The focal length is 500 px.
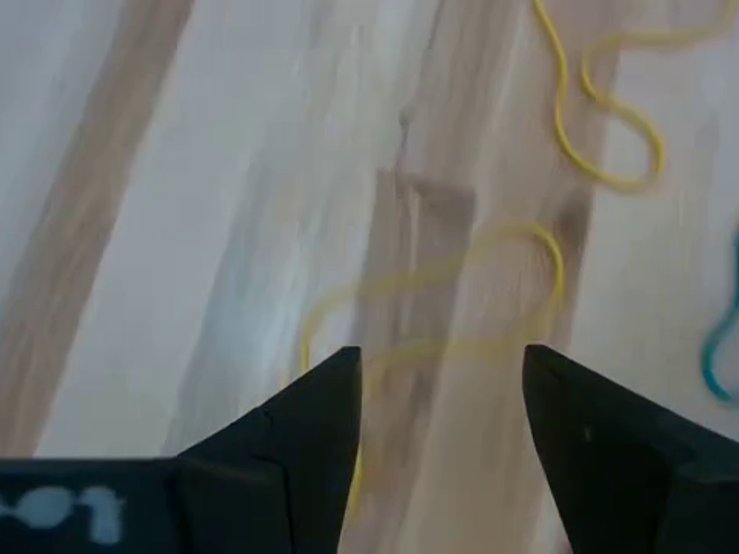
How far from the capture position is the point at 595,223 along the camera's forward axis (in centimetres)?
18.4

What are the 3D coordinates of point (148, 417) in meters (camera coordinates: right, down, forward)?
(-0.077, 0.050, 0.179)

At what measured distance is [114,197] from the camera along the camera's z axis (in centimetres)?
19.6

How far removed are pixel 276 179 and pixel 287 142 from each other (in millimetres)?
16

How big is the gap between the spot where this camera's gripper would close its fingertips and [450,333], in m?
0.072

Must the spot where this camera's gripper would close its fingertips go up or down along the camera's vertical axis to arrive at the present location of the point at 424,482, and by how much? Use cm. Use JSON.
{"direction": "down", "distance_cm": 5.1}

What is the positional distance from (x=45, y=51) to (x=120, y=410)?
0.485 ft

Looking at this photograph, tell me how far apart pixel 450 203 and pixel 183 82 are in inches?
4.61

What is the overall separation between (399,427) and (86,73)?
0.186m

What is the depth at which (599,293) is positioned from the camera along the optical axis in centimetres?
17.9

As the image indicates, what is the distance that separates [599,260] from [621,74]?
79 mm

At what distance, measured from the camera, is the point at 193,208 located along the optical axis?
0.194 meters

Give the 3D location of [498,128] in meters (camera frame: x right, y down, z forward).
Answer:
(0.051, -0.058, 0.194)

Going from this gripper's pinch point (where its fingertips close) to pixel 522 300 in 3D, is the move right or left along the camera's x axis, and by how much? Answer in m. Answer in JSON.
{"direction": "right", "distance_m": 0.039}

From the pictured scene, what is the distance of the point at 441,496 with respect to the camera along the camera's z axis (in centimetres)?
16.9

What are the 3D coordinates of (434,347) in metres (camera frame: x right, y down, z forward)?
(0.024, 0.025, 0.179)

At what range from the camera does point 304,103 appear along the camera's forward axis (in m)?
0.200

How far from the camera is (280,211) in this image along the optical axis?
0.629ft

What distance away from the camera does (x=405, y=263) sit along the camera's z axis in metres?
0.185

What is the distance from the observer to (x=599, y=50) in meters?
0.198

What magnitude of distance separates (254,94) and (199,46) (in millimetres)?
32

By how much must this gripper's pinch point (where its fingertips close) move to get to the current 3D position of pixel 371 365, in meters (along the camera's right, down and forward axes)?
(-0.016, 0.011, 0.070)
